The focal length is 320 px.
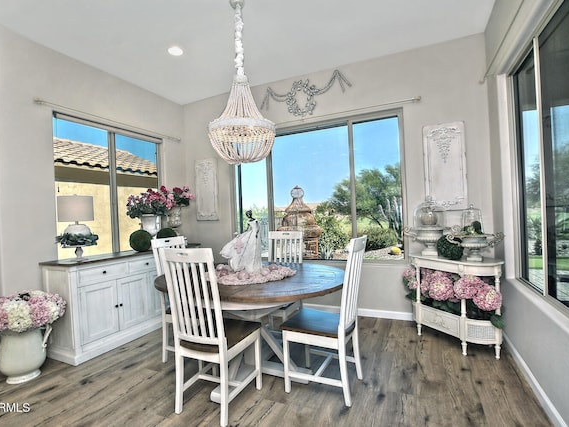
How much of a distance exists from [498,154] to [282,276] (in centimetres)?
222

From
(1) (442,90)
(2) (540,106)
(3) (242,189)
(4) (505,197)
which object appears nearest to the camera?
(2) (540,106)

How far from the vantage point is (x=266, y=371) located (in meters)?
2.44

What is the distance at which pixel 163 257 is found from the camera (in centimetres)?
197

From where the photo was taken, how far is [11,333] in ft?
7.88

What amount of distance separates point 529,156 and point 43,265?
420cm

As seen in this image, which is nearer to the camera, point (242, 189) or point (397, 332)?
point (397, 332)

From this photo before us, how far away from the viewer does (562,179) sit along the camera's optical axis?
1.88 metres

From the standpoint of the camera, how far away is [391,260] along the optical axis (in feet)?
12.1

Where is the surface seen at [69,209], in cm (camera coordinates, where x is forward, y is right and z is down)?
(285, -195, -4)

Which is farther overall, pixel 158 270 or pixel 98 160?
pixel 98 160

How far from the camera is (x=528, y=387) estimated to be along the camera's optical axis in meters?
2.19

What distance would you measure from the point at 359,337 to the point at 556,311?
1636mm

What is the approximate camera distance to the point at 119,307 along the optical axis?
314 cm

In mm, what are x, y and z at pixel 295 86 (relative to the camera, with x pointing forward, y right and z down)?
(4095, 135, -1622)

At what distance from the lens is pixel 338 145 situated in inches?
158

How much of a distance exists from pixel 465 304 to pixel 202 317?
86.8 inches

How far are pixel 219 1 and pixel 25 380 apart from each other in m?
3.35

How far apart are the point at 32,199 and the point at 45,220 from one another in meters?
0.23

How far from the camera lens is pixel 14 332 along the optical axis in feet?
7.89

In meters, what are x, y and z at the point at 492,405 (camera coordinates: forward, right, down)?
(2.02, 1.28, 1.19)

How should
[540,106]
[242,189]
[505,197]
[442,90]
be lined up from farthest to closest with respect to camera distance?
[242,189] → [442,90] → [505,197] → [540,106]

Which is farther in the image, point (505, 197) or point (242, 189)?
point (242, 189)
